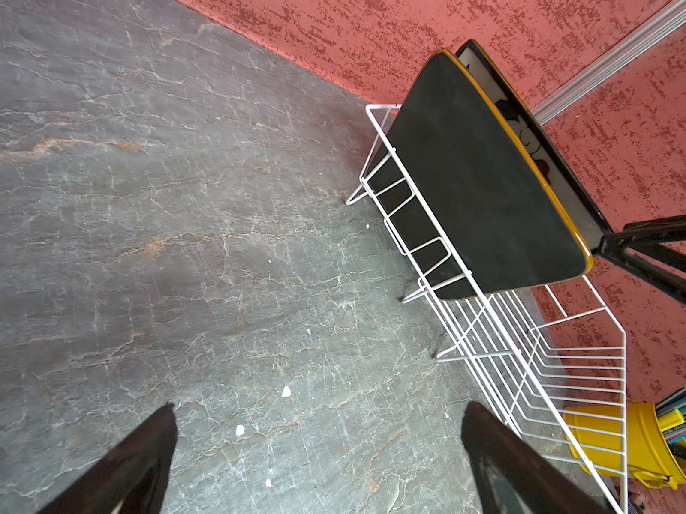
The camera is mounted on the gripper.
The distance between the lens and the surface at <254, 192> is 12.9 inches.
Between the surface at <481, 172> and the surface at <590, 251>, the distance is 4.0 inches.
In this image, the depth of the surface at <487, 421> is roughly 3.4 inches.
